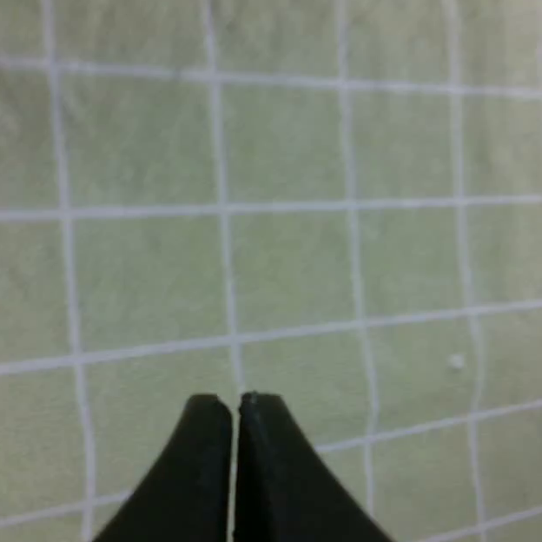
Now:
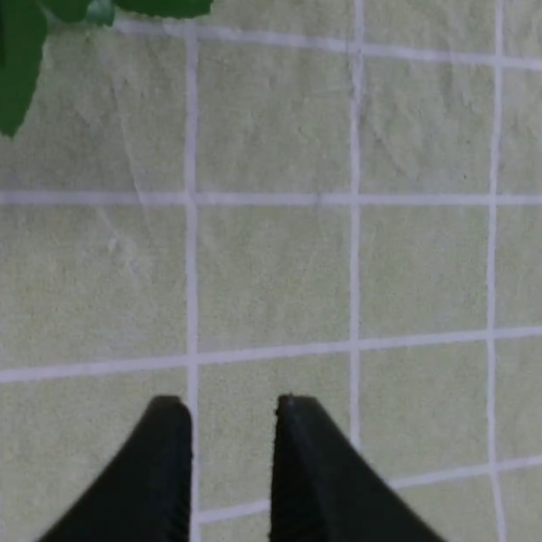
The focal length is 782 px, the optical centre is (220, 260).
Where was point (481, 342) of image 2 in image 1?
[343, 212]
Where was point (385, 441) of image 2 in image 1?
[256, 300]
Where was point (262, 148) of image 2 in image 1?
[120, 22]
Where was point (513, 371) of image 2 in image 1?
[374, 239]
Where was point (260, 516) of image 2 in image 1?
[139, 367]
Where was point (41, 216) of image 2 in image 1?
out of view
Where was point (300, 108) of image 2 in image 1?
out of view
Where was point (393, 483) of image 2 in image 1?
[266, 339]
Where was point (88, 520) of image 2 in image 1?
on the gripper
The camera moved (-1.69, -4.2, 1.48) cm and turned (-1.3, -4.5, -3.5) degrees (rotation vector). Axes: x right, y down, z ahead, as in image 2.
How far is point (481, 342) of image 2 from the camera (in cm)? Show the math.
Same point in image 1: (343, 212)
Lens distortion: small
Without the rotation = (343, 212) rotated by (1.3, 4.5, 3.5) degrees = (410, 203)
Parallax in y = 203 - 342 = -139 px
Pixels from centre = 203 - 260 = -57 px
Depth = (focal length * move down - pixels from centre * move ahead) / parallax = (782 * (-4.2) - (-57) * 1.48) / (-139) = (-3284.4 - (-84.36)) / (-139) = -3200.04 / (-139) = 23.0 cm
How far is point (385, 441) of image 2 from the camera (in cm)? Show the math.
Same point in image 1: (256, 300)
Lens distortion: small
Without the rotation = (256, 300) rotated by (1.3, 4.5, 3.5) degrees = (316, 286)
Parallax in y = 286 - 441 = -155 px
Pixels from centre = 286 - 260 = 26 px
Depth = (focal length * move down - pixels from centre * move ahead) / parallax = (782 * (-4.2) - 26 * 1.48) / (-155) = (-3284.4 - 38.48) / (-155) = -3322.88 / (-155) = 21.4 cm
